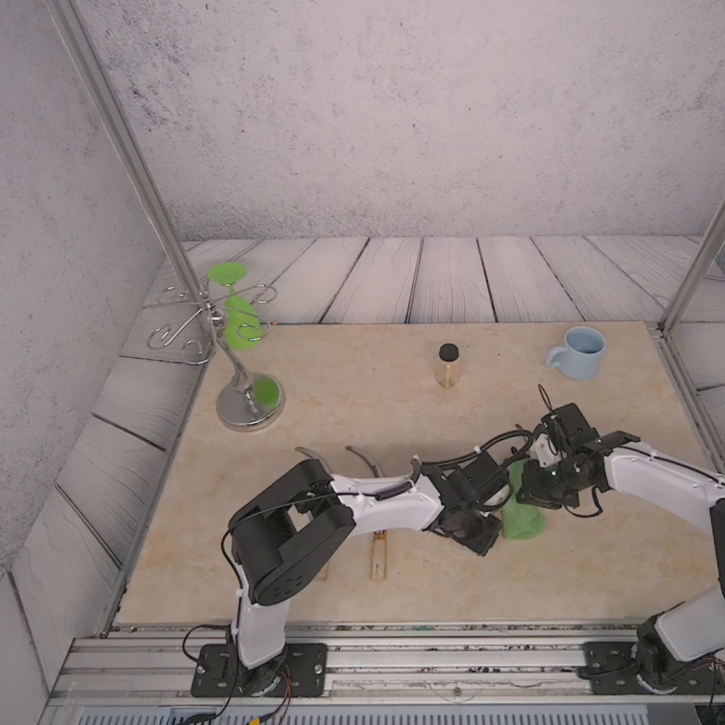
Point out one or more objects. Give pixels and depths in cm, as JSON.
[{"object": "silver metal glass rack", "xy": [251, 403], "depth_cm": 107.6}, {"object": "small jar black lid", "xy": [447, 360], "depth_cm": 105.4}, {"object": "aluminium rail frame", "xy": [497, 673], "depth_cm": 75.8}]
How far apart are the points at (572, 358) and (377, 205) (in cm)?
54.7
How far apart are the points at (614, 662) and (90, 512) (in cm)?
88.2
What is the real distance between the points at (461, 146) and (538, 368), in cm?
52.4
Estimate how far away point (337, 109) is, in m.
0.879
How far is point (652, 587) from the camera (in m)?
0.831
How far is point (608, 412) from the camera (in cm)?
107.2
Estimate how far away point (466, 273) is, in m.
1.156
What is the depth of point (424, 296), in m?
1.206
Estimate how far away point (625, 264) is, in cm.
113.9
